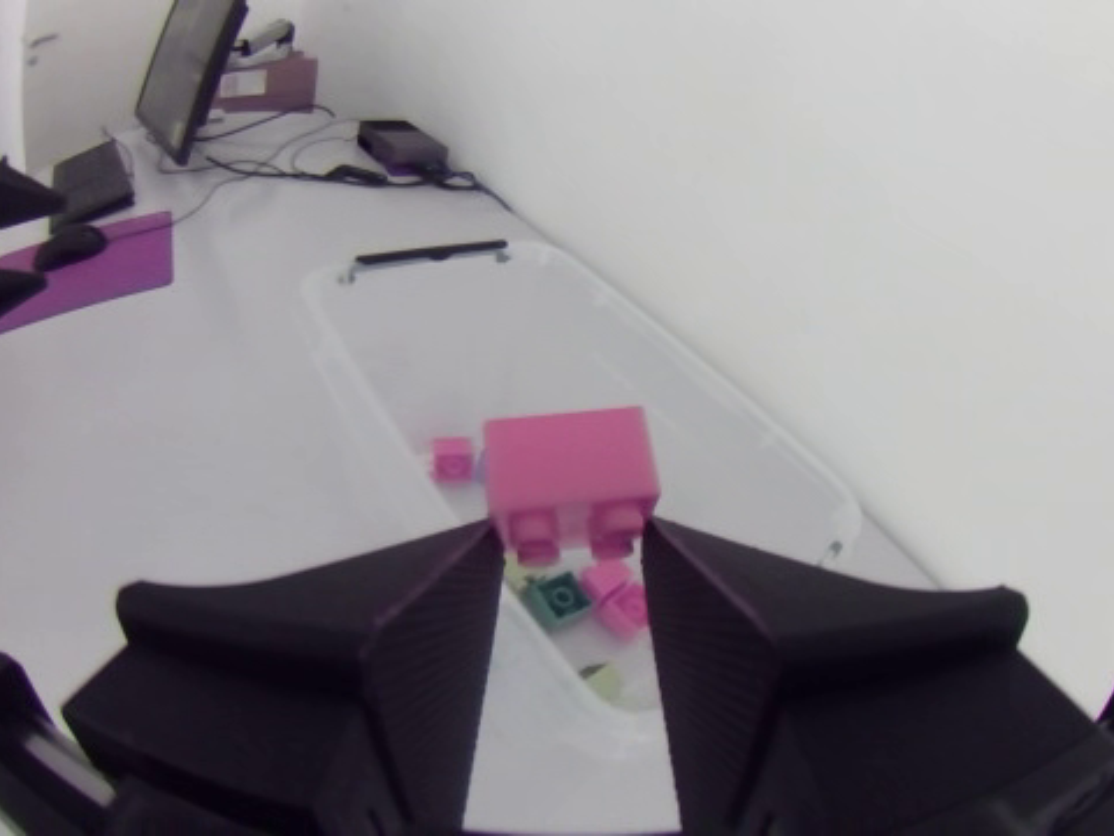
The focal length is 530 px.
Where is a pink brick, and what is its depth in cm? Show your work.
Location: (572, 472)
Opposite edges: (488, 494), (657, 479)
Apparent span = sqrt((657 - 488)**2 + (494 - 479)**2) = 170 px
True span ~ 3.0 cm
Depth = focal length * true span / apparent span = 530 * 3.0 / 170 = 9.4 cm
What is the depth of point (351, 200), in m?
0.763
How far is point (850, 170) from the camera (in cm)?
45.2
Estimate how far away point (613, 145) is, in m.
0.679
